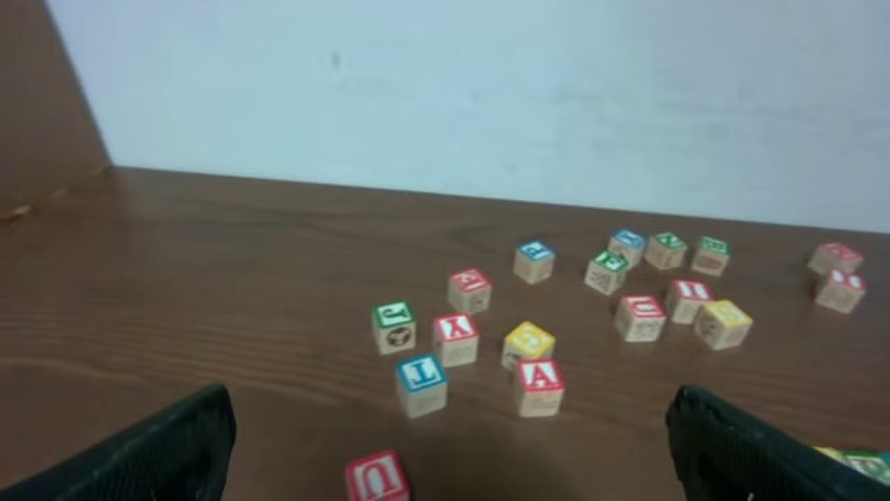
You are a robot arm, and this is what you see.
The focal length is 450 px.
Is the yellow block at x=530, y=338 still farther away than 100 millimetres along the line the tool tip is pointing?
Yes
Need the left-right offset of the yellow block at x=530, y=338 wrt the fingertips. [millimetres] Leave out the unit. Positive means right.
67
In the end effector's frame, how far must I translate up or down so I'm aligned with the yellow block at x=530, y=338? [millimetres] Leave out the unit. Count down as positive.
153
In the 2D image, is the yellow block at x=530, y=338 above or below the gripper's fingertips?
Above
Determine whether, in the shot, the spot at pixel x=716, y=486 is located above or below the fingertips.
Below
